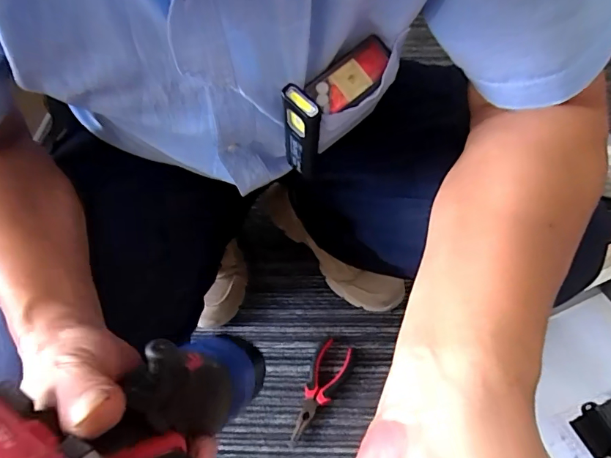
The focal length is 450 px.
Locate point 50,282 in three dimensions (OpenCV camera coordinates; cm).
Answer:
(-16.4, 3.4, 29.0)

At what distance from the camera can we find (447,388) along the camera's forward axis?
16.0 centimetres

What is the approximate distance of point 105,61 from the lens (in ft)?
0.903

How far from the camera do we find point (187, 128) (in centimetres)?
34.9

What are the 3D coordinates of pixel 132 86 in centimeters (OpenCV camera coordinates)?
(-11.5, -9.5, 29.9)

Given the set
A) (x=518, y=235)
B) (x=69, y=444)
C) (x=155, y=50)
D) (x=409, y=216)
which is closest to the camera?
(x=69, y=444)

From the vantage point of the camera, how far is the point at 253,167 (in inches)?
15.72

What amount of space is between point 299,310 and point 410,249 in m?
0.359

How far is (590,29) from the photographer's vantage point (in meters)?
0.241

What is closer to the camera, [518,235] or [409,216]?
[518,235]

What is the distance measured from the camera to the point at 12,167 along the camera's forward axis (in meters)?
0.353

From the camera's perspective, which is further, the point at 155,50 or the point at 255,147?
the point at 255,147

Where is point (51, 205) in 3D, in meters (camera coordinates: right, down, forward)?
(-0.197, -0.019, 0.350)

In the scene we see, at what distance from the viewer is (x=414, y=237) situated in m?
0.386

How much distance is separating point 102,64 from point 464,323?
0.254 metres

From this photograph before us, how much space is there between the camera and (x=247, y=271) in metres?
0.741

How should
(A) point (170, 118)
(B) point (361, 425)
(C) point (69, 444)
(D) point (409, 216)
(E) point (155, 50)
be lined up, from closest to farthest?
(C) point (69, 444), (E) point (155, 50), (A) point (170, 118), (D) point (409, 216), (B) point (361, 425)

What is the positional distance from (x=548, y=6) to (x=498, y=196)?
9.6 cm

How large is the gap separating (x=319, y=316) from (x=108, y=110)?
1.550 feet

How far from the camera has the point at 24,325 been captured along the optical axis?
0.263 metres

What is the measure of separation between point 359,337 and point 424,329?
516 millimetres

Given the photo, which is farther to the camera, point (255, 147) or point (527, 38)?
point (255, 147)
